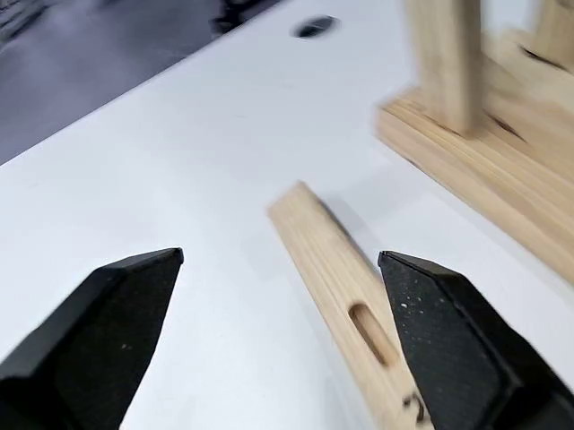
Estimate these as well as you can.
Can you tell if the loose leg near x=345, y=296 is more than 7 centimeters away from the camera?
Yes.
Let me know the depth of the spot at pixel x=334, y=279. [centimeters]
15.1 centimeters.
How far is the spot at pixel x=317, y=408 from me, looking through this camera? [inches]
5.4 inches.
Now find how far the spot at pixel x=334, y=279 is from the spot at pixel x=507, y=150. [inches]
5.4 inches.
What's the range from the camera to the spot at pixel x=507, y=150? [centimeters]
17.1 centimeters.
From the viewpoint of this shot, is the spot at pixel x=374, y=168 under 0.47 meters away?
Yes.
